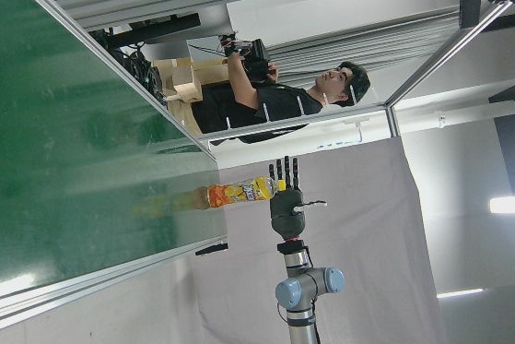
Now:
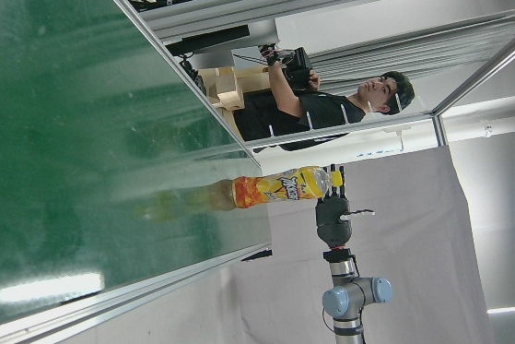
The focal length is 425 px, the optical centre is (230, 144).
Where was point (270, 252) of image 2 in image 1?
[225, 245]
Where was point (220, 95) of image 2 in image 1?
[177, 87]
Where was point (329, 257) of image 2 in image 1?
[283, 249]
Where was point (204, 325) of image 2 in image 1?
[155, 322]
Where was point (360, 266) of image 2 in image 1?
[315, 257]
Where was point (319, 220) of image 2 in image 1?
[273, 212]
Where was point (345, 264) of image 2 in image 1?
[299, 255]
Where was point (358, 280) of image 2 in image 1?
[311, 271]
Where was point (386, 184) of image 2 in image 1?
[341, 175]
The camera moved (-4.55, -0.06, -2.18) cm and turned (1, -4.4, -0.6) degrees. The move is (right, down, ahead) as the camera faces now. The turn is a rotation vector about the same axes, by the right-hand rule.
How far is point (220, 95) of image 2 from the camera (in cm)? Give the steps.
In image 1: (177, 87)
Lens distortion: small
With the camera's turn undone = (177, 87) rotated by (-1, 4.4, 0.6) degrees = (211, 95)
Parallax in x = 211 − 220 = -9 px, too small to triangulate
Estimated depth ≈ 202.0 cm
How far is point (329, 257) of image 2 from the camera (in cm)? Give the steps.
In image 1: (283, 249)
Lens distortion: small
With the camera's turn undone = (283, 249) rotated by (-1, 4.4, 0.6) degrees = (316, 259)
Parallax in x = 316 − 329 = -13 px
Pixels from centre = 316 − 230 = 86 px
Depth = (focal length × move right − pixels from centre × move ahead) ÷ parallax = (425 × (-4.55) − 86 × (-2.18)) ÷ (-13) = (-1933.75 − (-187.48)) ÷ (-13) = -1746.27 ÷ (-13) = 134.3 cm
